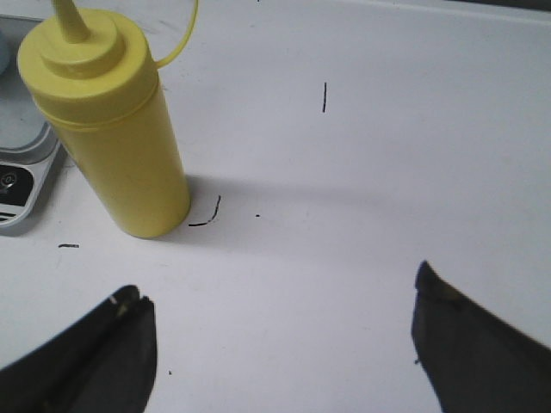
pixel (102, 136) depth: 21.9 cm
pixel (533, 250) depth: 34.5 cm
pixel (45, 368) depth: 7.4 cm
